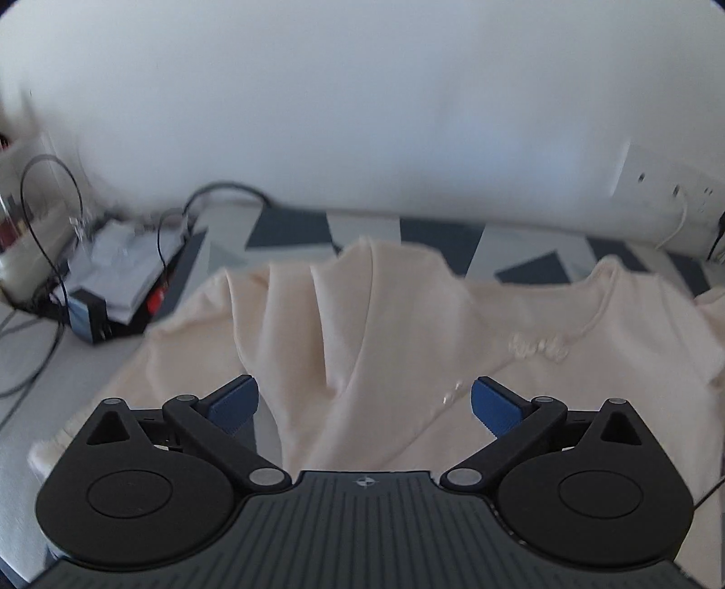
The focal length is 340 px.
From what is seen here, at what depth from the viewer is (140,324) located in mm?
343

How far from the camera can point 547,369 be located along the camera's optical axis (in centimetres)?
26.4

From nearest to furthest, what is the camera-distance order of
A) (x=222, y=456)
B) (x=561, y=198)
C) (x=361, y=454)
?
(x=222, y=456) < (x=361, y=454) < (x=561, y=198)

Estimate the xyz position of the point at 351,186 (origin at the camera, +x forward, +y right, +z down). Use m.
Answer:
(0.417, -0.016, -0.143)

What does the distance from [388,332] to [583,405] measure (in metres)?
0.185

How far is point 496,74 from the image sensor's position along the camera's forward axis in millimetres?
292

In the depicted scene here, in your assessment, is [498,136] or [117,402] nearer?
[117,402]

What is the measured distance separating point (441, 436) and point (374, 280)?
141mm

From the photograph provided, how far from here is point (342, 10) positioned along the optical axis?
25.7cm

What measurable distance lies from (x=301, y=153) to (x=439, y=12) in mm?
240

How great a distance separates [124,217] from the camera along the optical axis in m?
0.461

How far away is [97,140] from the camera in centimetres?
36.1

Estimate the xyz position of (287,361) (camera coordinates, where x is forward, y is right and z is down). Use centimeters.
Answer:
(24.9, -5.8, 4.8)

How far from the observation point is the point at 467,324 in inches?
11.22

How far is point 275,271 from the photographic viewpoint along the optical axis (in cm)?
28.9

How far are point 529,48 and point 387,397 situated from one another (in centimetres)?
38.3

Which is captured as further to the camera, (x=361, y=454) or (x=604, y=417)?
(x=361, y=454)
